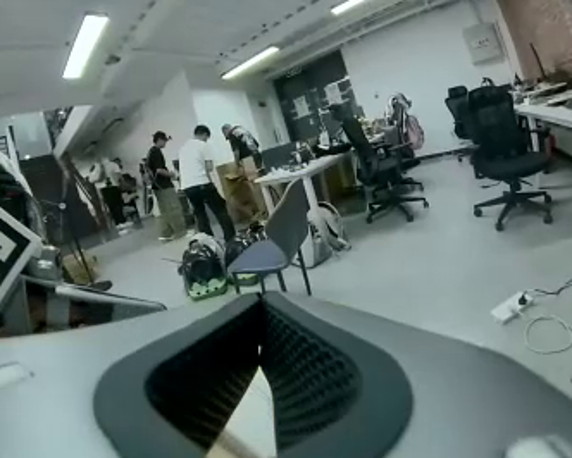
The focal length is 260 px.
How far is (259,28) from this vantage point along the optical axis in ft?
9.728

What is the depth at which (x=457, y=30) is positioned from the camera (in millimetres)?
2867

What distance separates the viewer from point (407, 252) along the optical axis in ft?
6.015

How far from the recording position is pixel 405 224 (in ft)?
7.329

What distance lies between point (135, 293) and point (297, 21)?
385.8 centimetres

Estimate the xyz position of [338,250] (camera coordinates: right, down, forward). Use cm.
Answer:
(43.5, 18.4, 219.5)

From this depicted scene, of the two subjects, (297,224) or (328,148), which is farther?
(328,148)

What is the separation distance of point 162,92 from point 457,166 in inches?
186.08

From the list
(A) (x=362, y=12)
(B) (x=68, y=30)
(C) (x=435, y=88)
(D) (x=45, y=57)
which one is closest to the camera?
(B) (x=68, y=30)

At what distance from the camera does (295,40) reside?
3547 mm

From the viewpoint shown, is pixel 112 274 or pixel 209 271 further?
pixel 112 274

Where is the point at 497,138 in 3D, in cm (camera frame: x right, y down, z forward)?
(166.6, -61.3, 166.7)

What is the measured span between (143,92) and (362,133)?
360.4 cm

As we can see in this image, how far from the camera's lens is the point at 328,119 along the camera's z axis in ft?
10.171

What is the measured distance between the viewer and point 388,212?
2601 mm

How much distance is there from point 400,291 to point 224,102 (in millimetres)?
3857

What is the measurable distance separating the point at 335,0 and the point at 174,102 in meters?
2.875

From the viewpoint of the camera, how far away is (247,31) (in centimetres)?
295.9

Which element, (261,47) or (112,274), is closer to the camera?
(112,274)

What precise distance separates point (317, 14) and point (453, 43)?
2.224 meters

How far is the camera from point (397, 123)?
8.687ft

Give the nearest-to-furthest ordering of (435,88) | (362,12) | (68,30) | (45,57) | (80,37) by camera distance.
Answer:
(80,37)
(68,30)
(45,57)
(362,12)
(435,88)

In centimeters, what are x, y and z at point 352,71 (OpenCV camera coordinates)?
(120.6, -266.0, 390.5)
